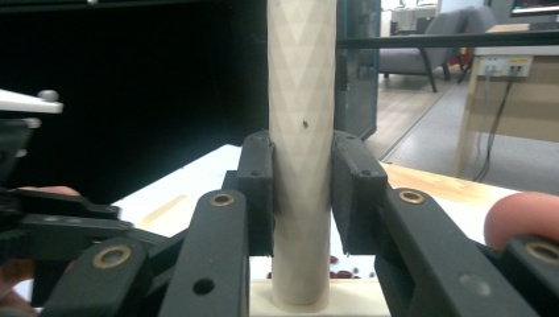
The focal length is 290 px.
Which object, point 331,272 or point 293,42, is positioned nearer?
point 293,42

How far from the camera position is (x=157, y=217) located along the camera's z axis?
416 mm

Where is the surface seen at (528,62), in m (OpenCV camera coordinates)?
(0.997, -0.382, 1.140)

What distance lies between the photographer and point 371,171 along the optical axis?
3.07 inches

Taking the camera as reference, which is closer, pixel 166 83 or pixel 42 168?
pixel 42 168

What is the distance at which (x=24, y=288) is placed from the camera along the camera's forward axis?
12.84 inches

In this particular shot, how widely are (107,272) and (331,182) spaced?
6.7 cm

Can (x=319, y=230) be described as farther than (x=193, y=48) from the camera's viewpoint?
No

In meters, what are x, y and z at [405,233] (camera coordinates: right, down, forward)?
(0.028, 0.016, 0.063)

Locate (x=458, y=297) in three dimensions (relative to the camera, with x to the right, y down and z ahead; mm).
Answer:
(29, 22, 46)

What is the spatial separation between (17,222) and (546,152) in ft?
7.792

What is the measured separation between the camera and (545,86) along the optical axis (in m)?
1.121

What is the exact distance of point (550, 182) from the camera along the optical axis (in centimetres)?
146.8

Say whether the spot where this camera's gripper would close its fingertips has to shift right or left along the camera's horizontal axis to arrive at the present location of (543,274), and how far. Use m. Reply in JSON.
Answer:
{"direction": "right", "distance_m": 0.038}

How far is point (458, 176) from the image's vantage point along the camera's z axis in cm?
150.9

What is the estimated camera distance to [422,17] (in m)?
3.375

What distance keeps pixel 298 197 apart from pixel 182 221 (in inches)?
14.14

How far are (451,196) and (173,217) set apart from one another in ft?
1.374

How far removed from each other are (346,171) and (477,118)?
5.078 feet

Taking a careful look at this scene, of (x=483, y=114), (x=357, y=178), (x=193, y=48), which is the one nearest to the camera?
(x=357, y=178)

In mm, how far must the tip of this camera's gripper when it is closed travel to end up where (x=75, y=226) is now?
112

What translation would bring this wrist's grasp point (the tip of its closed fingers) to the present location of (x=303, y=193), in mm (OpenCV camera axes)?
(-1, 5, -20)

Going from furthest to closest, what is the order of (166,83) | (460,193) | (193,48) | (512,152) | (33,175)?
(512,152) → (193,48) → (166,83) → (33,175) → (460,193)

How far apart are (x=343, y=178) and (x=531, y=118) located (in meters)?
1.508

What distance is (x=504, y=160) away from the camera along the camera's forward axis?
5.572 feet

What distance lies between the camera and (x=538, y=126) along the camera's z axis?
117.1cm

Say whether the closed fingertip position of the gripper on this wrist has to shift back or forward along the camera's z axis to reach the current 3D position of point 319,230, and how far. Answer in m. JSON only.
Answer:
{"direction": "back", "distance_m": 0.018}
